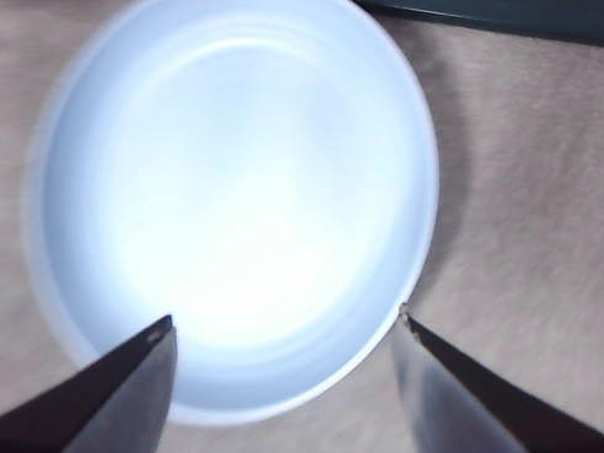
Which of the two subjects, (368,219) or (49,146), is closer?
(368,219)

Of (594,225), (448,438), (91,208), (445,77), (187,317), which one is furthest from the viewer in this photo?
(91,208)

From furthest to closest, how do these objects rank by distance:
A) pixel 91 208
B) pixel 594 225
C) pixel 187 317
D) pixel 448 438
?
pixel 91 208 > pixel 187 317 > pixel 594 225 > pixel 448 438

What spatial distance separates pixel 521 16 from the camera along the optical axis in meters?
0.23

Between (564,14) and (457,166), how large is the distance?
0.07m

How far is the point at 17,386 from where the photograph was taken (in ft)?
0.99

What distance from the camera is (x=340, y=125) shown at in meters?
0.25

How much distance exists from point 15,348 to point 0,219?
0.07 m

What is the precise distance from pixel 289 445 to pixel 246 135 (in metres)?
0.15

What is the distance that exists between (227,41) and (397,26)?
0.08 metres

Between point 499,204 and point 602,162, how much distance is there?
0.133 feet

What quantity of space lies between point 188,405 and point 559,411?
0.594ft

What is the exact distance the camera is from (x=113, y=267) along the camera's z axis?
0.944 feet

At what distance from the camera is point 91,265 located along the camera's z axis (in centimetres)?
29.0

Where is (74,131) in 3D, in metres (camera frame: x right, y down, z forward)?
(-0.119, -0.050, 0.288)

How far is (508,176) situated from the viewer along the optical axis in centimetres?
23.1

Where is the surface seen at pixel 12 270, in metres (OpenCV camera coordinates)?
(-0.162, 0.025, 0.308)

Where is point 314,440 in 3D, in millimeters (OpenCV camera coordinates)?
(6, 96, 249)

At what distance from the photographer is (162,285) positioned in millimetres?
277

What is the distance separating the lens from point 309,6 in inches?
9.59

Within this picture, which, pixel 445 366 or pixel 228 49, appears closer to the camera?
pixel 445 366

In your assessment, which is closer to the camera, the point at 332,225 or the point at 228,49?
the point at 332,225

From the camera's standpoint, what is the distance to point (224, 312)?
26.6cm
